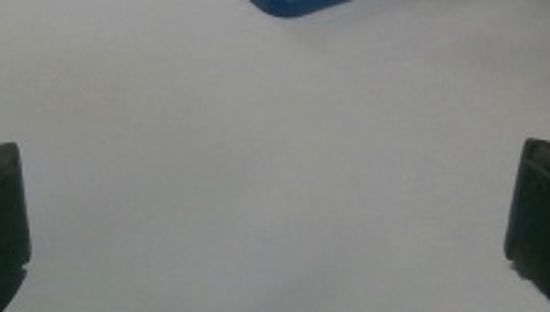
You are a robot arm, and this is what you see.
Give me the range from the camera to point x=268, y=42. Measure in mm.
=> 260mm
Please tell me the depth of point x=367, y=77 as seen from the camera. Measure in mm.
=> 251mm
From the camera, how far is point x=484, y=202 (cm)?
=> 20.6cm
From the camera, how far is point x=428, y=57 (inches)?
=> 10.6in
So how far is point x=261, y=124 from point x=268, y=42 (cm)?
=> 5.8cm
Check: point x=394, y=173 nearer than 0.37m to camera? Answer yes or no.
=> Yes
